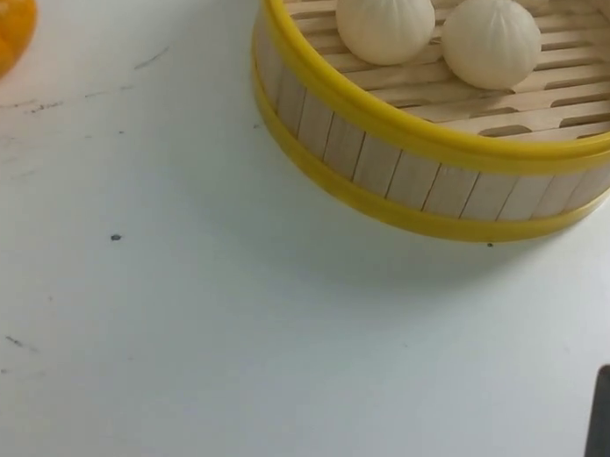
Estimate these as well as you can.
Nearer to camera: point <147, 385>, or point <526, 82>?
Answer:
point <147, 385>
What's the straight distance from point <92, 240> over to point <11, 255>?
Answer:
3.3 centimeters
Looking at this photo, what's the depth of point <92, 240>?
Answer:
35.8 centimeters
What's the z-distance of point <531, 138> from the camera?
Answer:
39.7 centimeters
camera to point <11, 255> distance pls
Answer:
34.8 centimeters
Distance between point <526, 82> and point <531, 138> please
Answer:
4.0 centimeters
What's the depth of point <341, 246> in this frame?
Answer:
37.7 centimeters
